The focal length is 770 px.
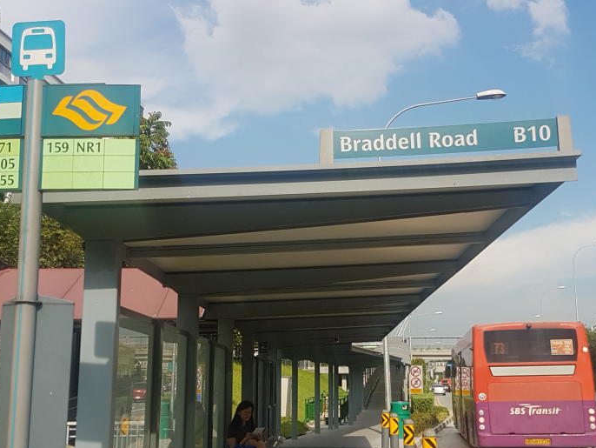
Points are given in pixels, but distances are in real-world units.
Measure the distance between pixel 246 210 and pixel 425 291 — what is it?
6439 mm

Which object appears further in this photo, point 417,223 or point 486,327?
point 486,327

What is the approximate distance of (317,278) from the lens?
8851 mm

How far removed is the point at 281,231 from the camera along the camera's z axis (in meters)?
6.15

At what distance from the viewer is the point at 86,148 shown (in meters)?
3.56

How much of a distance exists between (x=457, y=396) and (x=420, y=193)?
61.0 ft

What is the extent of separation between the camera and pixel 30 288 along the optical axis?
130 inches

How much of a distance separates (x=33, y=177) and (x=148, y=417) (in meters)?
3.31

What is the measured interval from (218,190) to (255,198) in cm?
25

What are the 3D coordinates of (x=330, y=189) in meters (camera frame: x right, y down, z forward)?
(0.21, -0.22, 4.96)

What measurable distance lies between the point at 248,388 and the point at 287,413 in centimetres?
1466

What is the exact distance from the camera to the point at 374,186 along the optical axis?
4.99 m

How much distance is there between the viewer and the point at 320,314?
13.2 metres

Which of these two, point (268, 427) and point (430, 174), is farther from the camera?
point (268, 427)

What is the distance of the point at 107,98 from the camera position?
360cm

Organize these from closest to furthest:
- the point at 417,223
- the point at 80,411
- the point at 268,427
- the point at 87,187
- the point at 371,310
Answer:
the point at 87,187 → the point at 80,411 → the point at 417,223 → the point at 371,310 → the point at 268,427

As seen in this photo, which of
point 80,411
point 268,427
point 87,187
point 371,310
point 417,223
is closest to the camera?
point 87,187

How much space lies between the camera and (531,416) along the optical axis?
16222 mm

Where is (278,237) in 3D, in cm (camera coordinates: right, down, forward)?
(-16, 12, 634)

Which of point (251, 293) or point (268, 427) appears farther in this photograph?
point (268, 427)

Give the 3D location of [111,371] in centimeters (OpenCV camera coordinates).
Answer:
(-123, 97, 504)

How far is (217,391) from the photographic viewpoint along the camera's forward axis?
32.7ft

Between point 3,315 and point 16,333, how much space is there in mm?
138
